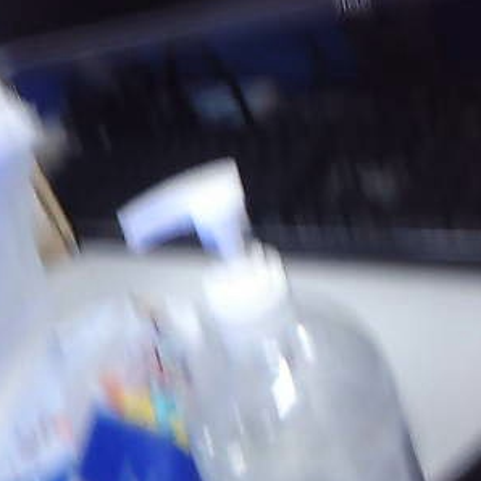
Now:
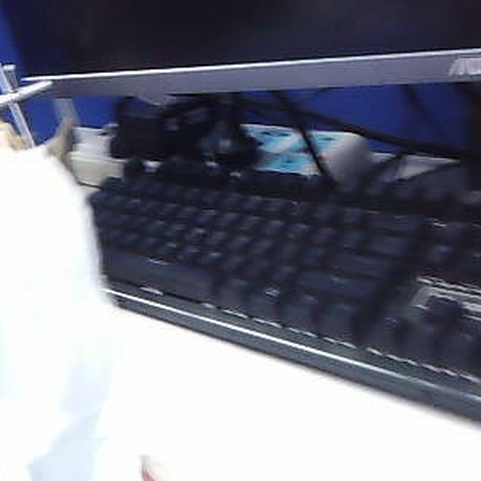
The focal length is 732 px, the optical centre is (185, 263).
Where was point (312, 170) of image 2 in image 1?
[239, 115]
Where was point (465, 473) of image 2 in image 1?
[380, 295]
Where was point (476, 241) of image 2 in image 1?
[370, 133]
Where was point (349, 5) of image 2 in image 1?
out of view
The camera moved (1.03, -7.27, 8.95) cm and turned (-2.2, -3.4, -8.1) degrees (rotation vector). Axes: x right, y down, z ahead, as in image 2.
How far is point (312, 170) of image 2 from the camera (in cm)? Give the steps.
In image 1: (239, 115)
Lens distortion: small
Corrected for the turn = (239, 115) rotated by (2.2, 3.4, 8.1) degrees = (306, 97)
Shift in y = 97 - 170 = -73 px
Pixels from centre = 97 - 263 = -166 px
Depth = (focal length × move down - pixels from centre × move ahead) / shift = (732 × (-7.27) - (-166) × 8.95) / (-73) = (-5321.64 - (-1485.7)) / (-73) = -3835.94 / (-73) = 52.5 cm
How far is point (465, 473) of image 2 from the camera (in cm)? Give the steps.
In image 1: (380, 295)
Lens distortion: small
Corrected for the turn = (380, 295) rotated by (2.2, 3.4, 8.1) degrees = (422, 298)
Shift in y = 298 - 473 = -175 px
Pixels from centre = 298 - 263 = 35 px
Depth = (focal length × move down - pixels from centre × move ahead) / shift = (732 × (-7.27) - 35 × 8.95) / (-175) = (-5321.64 - 313.25) / (-175) = -5634.89 / (-175) = 32.2 cm
